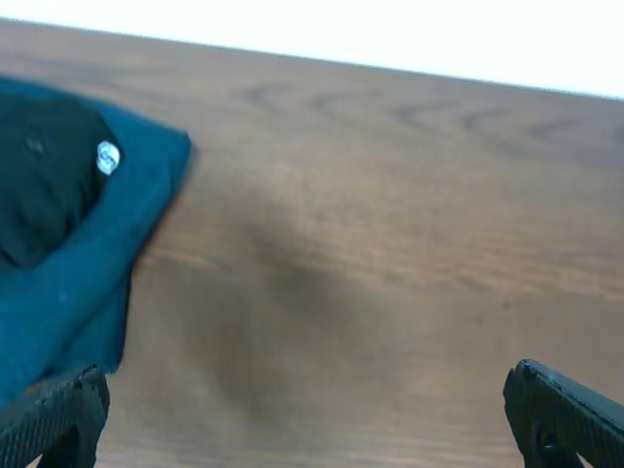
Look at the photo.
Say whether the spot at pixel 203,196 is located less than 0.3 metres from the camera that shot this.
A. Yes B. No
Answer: B.
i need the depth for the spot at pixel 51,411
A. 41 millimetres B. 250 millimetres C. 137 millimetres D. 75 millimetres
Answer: D.
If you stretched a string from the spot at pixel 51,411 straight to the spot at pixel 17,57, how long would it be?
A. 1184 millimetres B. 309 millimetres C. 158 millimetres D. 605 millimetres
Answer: D.
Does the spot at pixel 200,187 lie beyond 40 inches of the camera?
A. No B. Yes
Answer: A.
